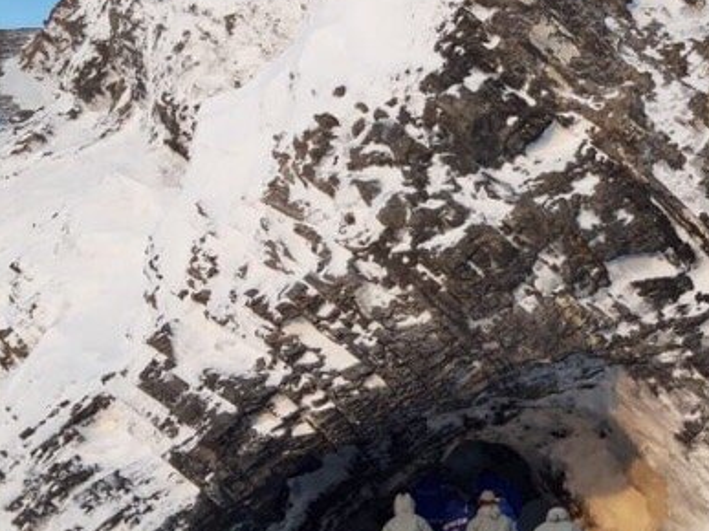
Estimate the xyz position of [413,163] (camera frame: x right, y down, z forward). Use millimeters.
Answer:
(643, -1114, 17583)

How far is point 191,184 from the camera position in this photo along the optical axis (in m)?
19.4

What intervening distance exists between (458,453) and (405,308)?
4.88m

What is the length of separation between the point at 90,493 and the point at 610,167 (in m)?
6.49

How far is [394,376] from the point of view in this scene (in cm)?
1688

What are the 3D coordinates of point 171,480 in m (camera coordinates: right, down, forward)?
(-1.86, 2.20, 16.80)

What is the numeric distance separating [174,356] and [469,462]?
5.53 metres

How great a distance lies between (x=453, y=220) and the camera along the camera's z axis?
17226mm

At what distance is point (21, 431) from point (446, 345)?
4.82m

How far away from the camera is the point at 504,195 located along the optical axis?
17.4 meters

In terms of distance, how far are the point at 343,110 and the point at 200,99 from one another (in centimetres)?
817

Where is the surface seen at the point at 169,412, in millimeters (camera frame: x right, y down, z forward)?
(-1916, 1537, 17123)

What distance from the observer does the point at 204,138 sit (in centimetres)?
1984

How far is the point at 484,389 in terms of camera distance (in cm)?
1760

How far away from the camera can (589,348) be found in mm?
17050

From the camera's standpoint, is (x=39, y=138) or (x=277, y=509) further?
(x=39, y=138)

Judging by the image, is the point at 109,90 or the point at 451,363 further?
the point at 109,90

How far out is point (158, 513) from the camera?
16.5 meters

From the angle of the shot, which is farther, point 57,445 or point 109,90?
point 109,90

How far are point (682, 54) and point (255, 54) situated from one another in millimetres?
9216

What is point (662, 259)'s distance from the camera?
17.3m
